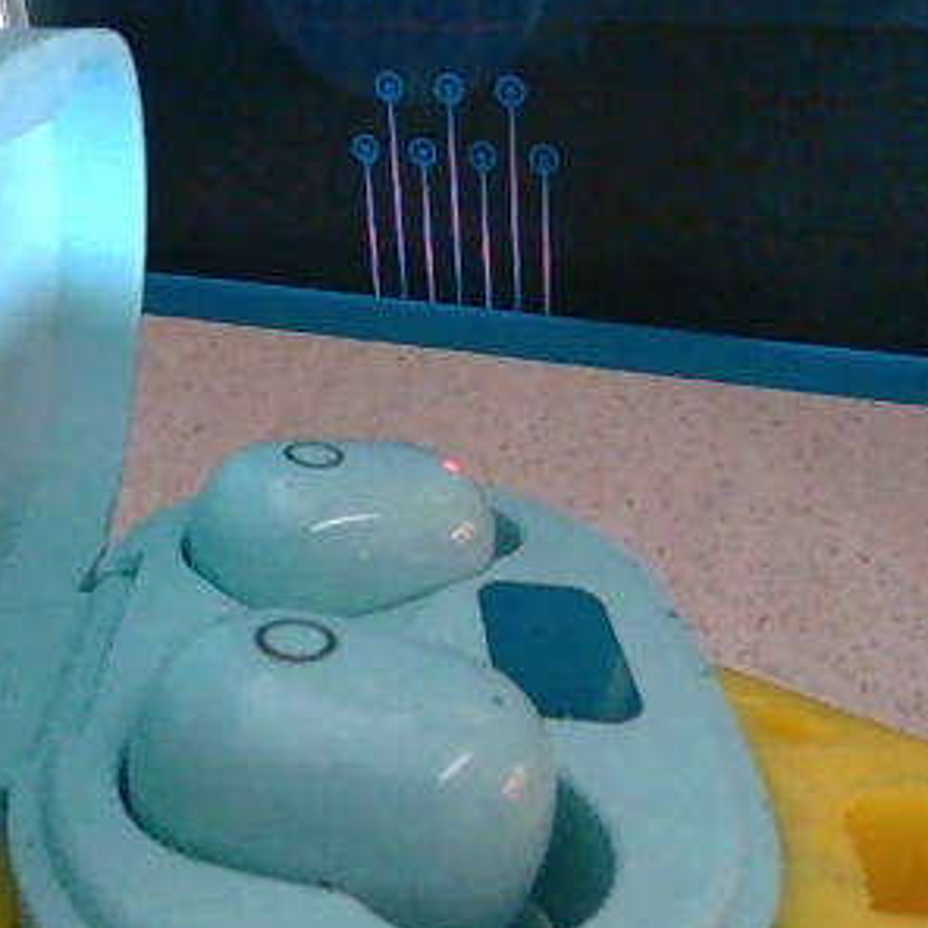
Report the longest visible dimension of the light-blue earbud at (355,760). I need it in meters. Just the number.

0.021

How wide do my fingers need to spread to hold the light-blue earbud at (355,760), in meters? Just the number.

0.013

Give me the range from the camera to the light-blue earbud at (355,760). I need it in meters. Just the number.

0.056

